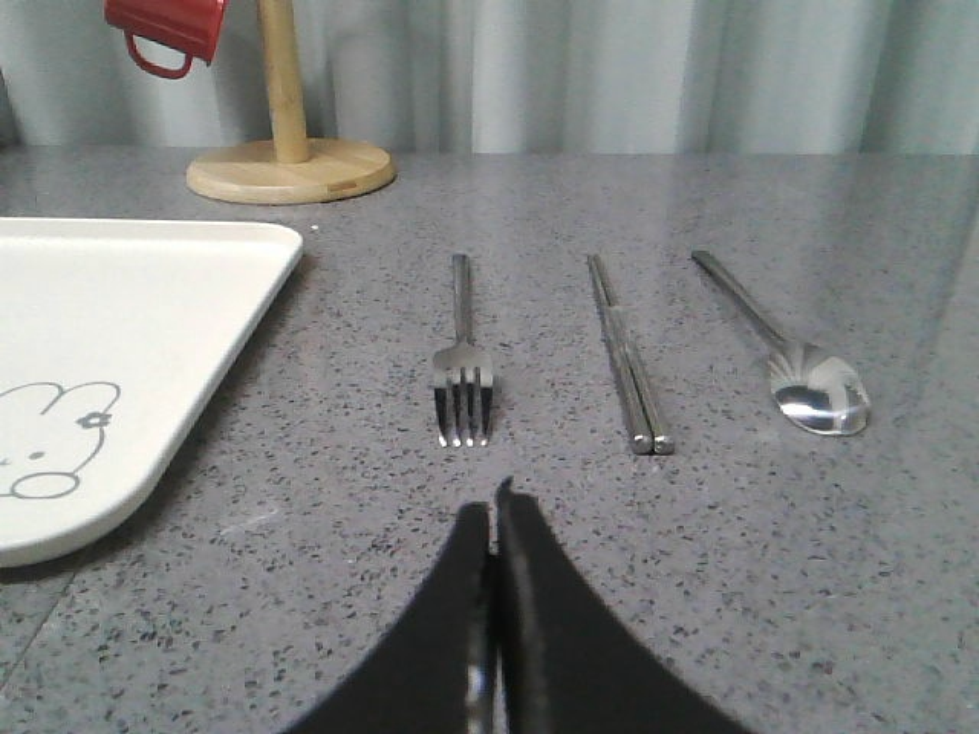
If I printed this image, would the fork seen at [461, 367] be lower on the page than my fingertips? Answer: no
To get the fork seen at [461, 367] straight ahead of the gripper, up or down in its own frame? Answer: down
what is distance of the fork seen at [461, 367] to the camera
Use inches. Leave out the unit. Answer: 11.4
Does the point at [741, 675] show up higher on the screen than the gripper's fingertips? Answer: no
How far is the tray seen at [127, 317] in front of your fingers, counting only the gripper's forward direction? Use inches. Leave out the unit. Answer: 9.4
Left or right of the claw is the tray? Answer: left
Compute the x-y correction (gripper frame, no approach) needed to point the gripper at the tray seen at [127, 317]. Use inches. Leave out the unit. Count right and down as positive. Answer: (-6.8, 1.6)
